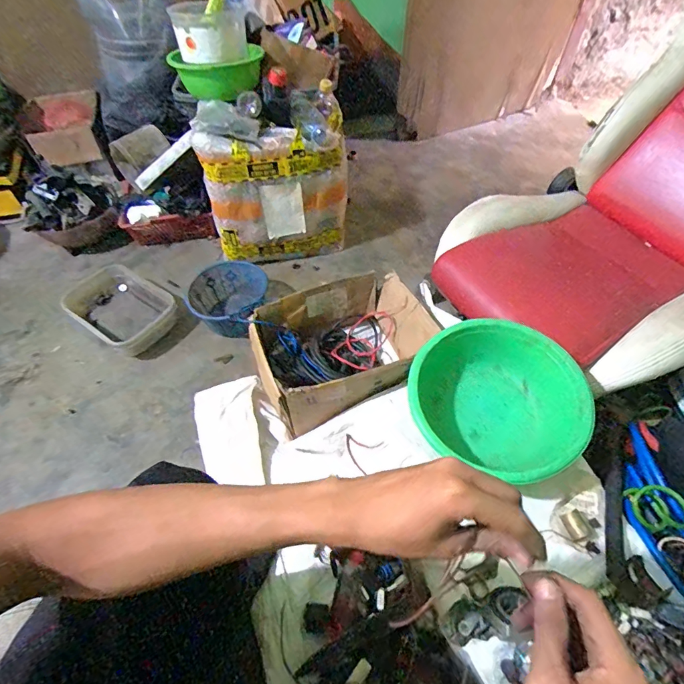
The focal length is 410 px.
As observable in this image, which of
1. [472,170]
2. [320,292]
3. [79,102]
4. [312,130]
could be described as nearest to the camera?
[320,292]

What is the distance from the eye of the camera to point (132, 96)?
117.1cm

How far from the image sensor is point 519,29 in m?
1.36

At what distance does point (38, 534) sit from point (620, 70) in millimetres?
2379

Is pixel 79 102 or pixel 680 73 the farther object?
pixel 79 102

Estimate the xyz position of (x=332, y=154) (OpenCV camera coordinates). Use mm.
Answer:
(-22, -428, 940)

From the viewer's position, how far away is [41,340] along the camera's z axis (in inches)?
37.76

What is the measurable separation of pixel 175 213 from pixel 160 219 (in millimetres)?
42

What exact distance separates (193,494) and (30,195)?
104.8cm

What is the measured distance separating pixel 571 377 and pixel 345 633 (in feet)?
1.72

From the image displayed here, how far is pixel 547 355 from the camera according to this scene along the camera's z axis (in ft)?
2.17

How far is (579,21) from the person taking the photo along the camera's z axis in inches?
58.89

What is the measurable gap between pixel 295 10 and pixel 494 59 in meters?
0.68

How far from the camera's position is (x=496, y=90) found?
58.74 inches

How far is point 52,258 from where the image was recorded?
1.07 metres

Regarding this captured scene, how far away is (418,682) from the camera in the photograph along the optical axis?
56.2cm

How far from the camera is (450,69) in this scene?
4.513 ft

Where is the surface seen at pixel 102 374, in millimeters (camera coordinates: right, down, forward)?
(-530, 72, 910)

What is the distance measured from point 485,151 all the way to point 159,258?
3.486ft

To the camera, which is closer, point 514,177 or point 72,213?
point 72,213

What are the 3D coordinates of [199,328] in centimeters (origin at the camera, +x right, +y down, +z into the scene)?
(-33.5, -3.2, 96.2)

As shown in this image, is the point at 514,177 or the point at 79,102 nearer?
the point at 79,102

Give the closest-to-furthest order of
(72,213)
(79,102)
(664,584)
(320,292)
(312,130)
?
(664,584)
(320,292)
(312,130)
(72,213)
(79,102)
